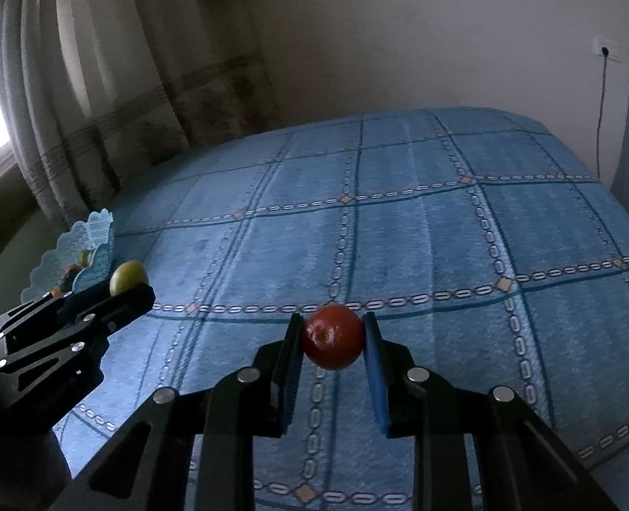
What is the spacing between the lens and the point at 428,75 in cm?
87.1

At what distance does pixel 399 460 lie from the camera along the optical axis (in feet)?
0.380

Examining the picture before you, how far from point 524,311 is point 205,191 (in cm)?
40.0

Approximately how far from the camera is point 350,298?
0.202 metres

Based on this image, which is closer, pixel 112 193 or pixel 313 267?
pixel 313 267

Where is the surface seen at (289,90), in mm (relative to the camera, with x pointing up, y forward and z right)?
(690, 1039, -113)

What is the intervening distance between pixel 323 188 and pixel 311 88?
0.933 meters

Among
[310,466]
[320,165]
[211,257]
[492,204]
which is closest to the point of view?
[310,466]

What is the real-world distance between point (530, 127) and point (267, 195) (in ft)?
1.324

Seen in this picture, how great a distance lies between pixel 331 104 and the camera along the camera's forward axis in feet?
3.449

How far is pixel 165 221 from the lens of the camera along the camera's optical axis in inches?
13.92

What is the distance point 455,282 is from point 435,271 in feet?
0.060

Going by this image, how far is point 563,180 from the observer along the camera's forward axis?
0.212 m

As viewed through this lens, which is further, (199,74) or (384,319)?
(199,74)

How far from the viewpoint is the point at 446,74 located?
84.3cm

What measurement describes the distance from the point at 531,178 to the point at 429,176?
120 millimetres

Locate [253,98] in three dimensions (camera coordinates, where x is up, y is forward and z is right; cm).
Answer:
(65.4, 103.7, -26.6)

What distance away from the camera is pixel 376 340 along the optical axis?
9.8 cm

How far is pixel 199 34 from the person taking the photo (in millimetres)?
586

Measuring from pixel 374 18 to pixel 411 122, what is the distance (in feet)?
2.517

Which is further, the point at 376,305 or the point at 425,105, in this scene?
the point at 425,105

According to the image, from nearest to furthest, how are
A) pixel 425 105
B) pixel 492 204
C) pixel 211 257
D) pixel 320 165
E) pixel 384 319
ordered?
pixel 384 319 → pixel 492 204 → pixel 211 257 → pixel 320 165 → pixel 425 105

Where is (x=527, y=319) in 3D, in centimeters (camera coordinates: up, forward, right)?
(-4.3, 14.0, 13.6)
